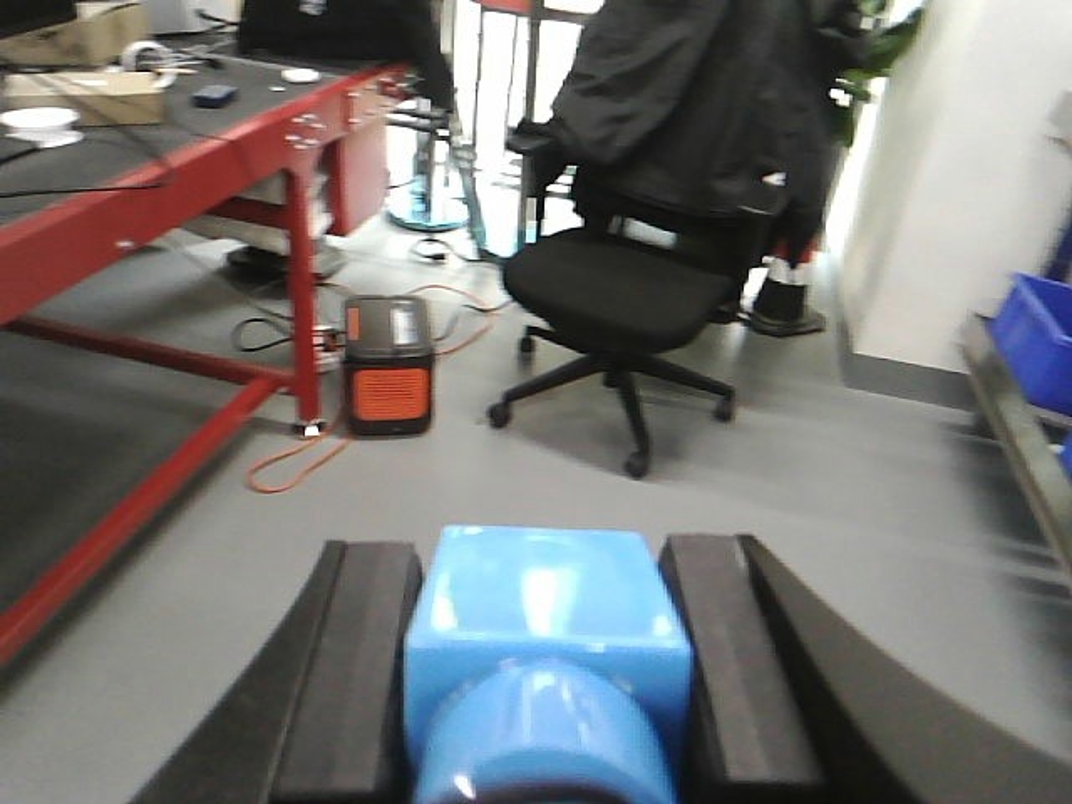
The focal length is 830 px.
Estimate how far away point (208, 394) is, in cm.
206.7
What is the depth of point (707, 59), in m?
1.911
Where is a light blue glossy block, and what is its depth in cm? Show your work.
Pixel: (511, 595)
Endpoints: (406, 646), (689, 646)
Size in pixels = 689 - 406 = 283 px
Actual size ≈ 3.0 cm
Depth = focal length × actual size / size in pixels = 830 × 3.0 / 283 = 8.8 cm
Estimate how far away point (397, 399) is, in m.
1.928
